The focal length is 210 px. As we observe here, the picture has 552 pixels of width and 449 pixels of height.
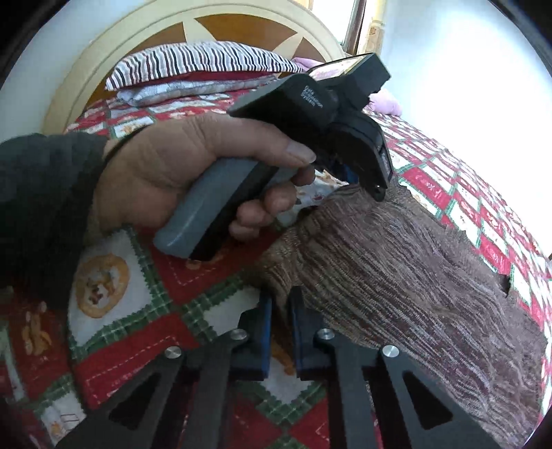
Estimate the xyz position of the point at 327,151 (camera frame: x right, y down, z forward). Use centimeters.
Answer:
(2.9, -5.2, 11.8)

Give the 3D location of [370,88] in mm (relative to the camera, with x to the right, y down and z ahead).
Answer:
(66, -106, 113)

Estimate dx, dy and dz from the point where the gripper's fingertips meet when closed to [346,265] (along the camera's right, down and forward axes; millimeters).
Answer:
(46, -17, 11)

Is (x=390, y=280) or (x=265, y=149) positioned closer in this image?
(x=265, y=149)

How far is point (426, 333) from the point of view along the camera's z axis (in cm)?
11.6

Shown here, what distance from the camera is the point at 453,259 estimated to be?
183 mm

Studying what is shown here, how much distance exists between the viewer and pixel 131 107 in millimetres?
367

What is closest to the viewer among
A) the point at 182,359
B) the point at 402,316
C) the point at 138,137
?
the point at 182,359

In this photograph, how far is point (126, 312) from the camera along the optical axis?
0.331 ft

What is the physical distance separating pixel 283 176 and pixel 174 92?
19.59 inches

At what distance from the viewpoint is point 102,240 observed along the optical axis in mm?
127

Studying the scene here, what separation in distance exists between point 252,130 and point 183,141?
39 millimetres

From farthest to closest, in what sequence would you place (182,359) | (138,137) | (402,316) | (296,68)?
(296,68) > (402,316) > (138,137) > (182,359)

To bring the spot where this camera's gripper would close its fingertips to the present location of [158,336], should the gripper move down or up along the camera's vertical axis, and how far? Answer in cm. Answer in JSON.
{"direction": "down", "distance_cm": 2.0}

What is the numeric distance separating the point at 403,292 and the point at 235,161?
0.15 meters

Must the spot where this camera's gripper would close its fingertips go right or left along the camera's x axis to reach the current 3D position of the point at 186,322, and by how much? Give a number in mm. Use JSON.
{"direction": "left", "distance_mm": 55}

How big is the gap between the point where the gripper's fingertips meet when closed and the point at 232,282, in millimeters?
31

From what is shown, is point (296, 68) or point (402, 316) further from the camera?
point (296, 68)

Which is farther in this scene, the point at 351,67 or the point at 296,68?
the point at 296,68

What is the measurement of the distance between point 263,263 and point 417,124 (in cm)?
184.9

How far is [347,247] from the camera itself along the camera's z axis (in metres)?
0.15

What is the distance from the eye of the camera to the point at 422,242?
7.05 inches

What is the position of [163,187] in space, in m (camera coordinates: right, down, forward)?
(-0.070, -0.031, 0.114)

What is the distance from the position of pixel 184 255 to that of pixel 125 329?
2.45 inches

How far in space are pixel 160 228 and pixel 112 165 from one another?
0.05 m

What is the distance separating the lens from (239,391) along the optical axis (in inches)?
3.48

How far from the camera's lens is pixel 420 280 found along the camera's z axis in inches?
5.83
